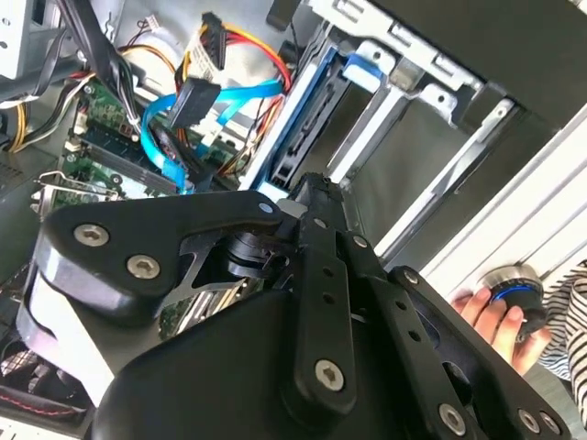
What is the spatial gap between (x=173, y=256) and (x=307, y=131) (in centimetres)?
11.9

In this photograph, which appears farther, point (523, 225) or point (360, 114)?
point (523, 225)

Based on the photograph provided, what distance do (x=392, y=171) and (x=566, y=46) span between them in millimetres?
146

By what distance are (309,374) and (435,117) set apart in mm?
225

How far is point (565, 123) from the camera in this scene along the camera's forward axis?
15.2cm

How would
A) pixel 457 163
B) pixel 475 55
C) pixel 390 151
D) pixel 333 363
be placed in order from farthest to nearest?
1. pixel 390 151
2. pixel 457 163
3. pixel 475 55
4. pixel 333 363

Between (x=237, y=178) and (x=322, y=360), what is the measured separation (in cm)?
23.5

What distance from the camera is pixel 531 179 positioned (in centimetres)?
35.6

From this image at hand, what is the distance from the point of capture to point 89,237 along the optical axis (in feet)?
0.230

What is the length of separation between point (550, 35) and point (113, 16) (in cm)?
24.6

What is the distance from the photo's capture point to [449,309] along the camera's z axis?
109mm

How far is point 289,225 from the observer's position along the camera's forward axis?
0.396 ft

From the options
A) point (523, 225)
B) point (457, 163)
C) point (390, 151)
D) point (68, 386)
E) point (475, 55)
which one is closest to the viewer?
point (475, 55)

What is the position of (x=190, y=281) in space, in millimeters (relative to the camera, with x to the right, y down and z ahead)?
(-27, 17, 98)

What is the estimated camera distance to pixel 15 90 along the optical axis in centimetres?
21.5

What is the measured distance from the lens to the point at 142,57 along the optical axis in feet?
0.984

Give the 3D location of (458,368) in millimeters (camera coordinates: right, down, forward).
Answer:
(45, 41, 99)

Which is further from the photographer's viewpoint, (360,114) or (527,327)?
(527,327)

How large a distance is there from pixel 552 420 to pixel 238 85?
0.303 meters

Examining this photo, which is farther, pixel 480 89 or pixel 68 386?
pixel 68 386

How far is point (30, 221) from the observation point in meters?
0.353

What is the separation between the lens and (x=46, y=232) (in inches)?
2.61

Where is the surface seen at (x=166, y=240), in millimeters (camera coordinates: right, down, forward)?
(-28, 5, 80)
